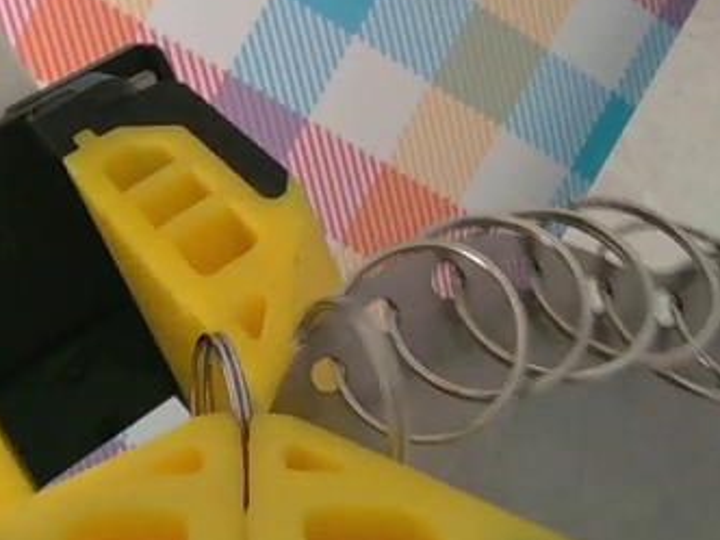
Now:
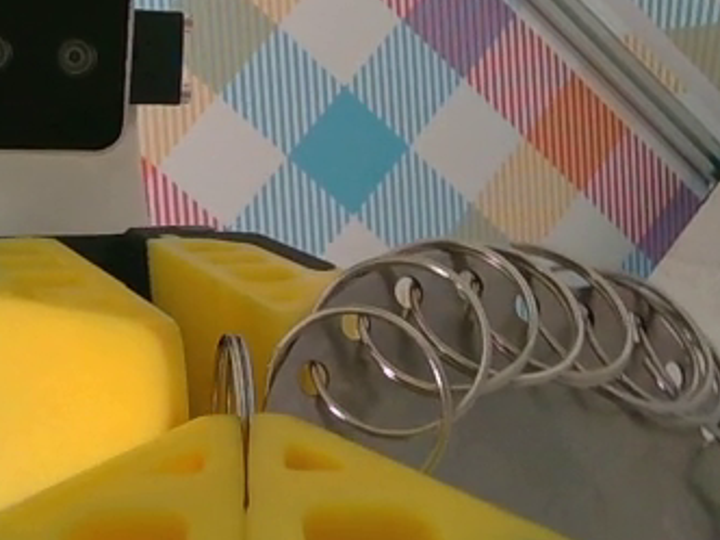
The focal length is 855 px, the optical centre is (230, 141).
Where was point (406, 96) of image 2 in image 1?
out of view
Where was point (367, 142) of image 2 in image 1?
out of view
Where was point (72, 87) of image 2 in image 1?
moved
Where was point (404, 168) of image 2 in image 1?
out of view
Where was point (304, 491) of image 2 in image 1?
on the gripper
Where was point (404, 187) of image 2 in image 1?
out of view
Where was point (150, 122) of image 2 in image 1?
out of view
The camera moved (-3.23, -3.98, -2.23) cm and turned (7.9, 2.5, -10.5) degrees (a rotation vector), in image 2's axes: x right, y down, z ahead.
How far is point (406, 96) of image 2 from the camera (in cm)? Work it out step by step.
Match in image 1: out of view, so can't triangulate
Estimated depth: about 82.7 cm
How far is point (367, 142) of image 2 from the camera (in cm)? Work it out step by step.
Match in image 1: out of view, so can't triangulate
Estimated depth: about 82.0 cm
